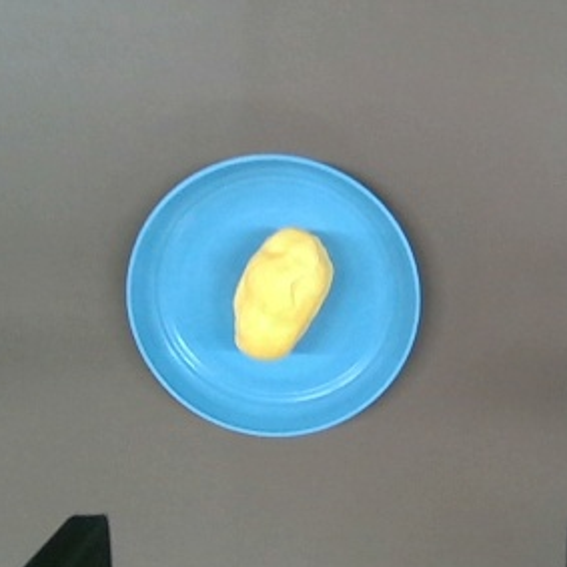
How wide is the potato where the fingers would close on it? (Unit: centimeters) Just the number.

5.3

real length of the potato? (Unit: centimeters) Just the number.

8.9

